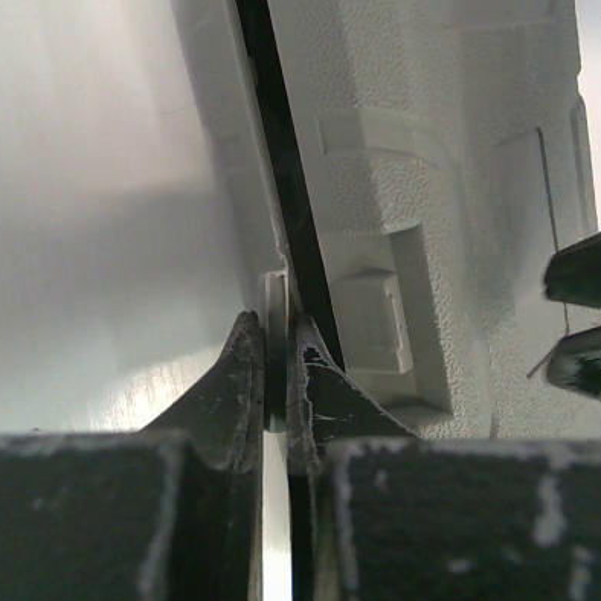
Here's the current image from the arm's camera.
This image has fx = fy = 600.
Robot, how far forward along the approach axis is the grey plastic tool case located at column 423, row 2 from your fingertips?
about 0.047 m

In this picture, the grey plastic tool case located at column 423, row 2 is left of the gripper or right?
right

